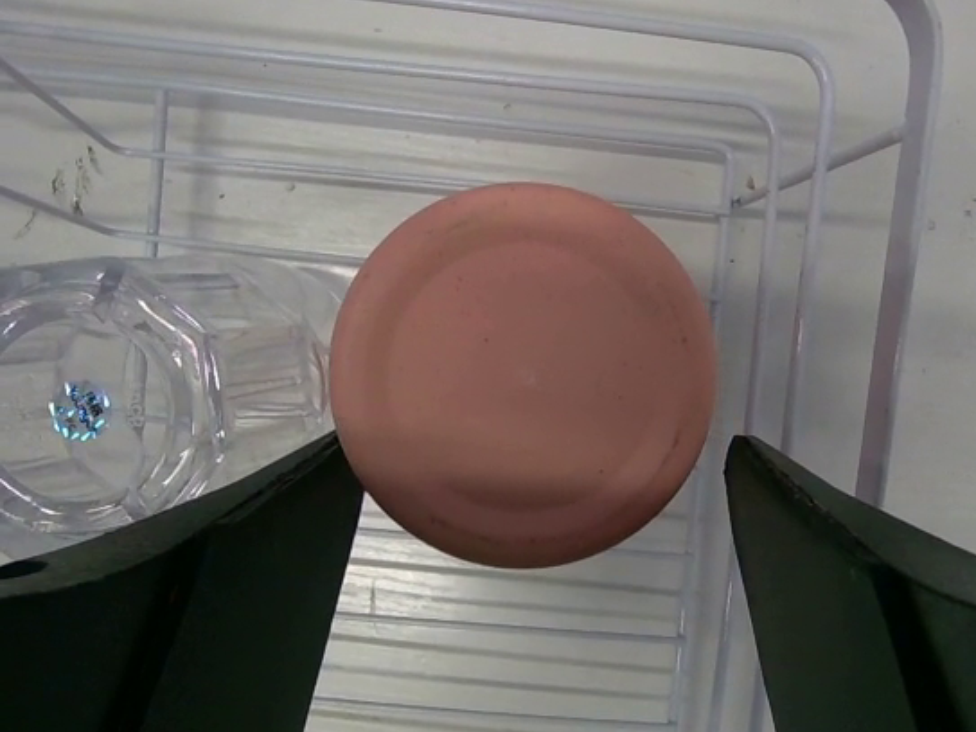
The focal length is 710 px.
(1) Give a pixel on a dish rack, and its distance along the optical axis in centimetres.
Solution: (x=908, y=198), 14.5cm
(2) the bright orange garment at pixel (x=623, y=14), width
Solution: I'd need a view that shows the bright orange garment, and this one doesn't.
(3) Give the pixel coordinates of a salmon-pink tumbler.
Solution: (x=523, y=369)
